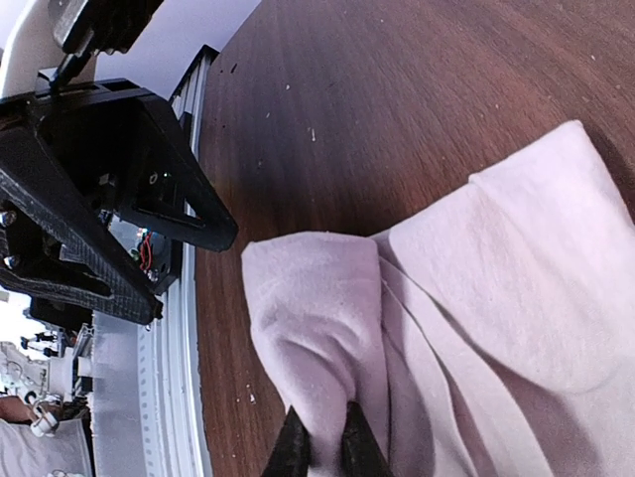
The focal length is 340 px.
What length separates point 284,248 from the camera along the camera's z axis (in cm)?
11.2

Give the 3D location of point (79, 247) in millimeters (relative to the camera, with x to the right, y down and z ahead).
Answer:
(-75, 4, 86)

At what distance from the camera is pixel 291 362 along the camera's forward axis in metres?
0.090

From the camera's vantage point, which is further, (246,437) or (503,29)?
(246,437)

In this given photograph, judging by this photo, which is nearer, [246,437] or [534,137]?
[534,137]

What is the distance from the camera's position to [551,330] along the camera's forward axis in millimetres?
70

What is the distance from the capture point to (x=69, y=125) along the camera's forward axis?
0.105 meters

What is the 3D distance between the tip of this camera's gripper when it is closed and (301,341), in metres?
0.026

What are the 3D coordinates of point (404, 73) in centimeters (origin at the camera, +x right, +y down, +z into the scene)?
(3.5, -6.9, 13.0)

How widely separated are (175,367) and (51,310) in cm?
96.9

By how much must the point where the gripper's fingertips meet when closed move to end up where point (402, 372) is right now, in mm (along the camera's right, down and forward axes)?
(23, -13, 5)

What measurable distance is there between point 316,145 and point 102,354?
1.697 ft

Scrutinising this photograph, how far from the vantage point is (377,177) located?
127 mm

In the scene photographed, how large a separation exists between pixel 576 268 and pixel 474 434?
0.052 meters

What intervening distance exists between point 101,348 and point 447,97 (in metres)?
0.594

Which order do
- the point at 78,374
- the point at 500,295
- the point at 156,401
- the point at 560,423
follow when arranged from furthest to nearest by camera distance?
the point at 78,374 > the point at 156,401 > the point at 500,295 > the point at 560,423

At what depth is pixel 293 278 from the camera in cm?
10.6

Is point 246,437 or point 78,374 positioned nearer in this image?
point 246,437

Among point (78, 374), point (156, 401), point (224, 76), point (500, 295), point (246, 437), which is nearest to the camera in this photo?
point (500, 295)

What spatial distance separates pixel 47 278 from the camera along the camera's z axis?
0.101m

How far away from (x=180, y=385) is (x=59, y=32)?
0.222 m

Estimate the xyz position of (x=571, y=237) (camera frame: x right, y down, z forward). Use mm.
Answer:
(62, 0, 69)

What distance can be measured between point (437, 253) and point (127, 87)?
0.546 ft

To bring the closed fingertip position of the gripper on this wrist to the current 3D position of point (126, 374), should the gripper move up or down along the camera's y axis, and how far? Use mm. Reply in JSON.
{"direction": "down", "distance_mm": 100}

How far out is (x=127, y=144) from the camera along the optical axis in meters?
0.143

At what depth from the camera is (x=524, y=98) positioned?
8.9 cm

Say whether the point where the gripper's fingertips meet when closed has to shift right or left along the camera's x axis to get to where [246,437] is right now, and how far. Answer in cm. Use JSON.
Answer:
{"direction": "left", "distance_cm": 3.9}
